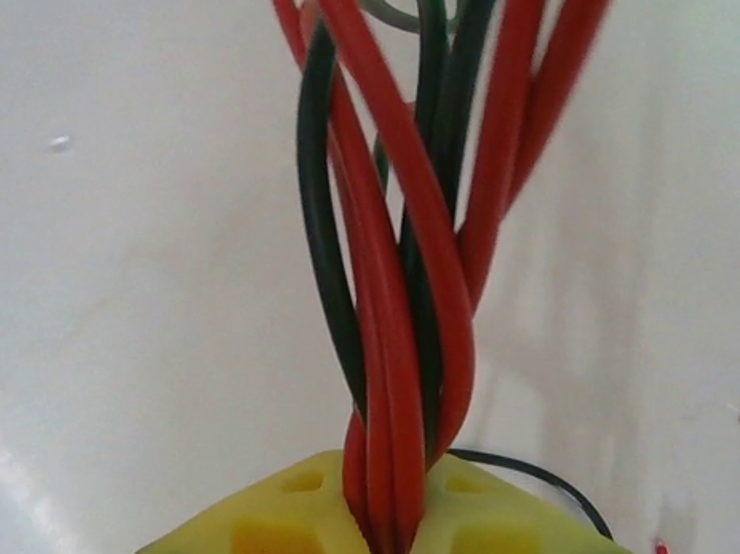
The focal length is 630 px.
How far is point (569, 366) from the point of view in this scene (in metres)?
0.201

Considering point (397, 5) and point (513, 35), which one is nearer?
point (513, 35)

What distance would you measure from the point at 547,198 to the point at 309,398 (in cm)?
10.1

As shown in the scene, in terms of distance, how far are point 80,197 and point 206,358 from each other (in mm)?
62

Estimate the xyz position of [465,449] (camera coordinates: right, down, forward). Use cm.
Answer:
(3.0, 5.3, 19.4)

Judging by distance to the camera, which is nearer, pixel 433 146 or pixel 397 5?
pixel 433 146

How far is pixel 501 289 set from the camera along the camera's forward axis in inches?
7.92

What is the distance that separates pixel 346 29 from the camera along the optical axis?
0.213 ft

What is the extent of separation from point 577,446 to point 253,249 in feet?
0.390

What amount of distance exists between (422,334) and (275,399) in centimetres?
12.4

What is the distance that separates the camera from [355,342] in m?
0.075

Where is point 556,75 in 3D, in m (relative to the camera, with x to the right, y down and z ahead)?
(0.019, -0.021, 0.064)

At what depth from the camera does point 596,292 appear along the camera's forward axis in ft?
0.673

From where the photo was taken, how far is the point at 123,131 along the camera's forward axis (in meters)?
0.193

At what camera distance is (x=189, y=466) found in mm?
183

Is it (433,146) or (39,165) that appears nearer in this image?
(433,146)

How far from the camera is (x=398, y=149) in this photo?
0.214 feet
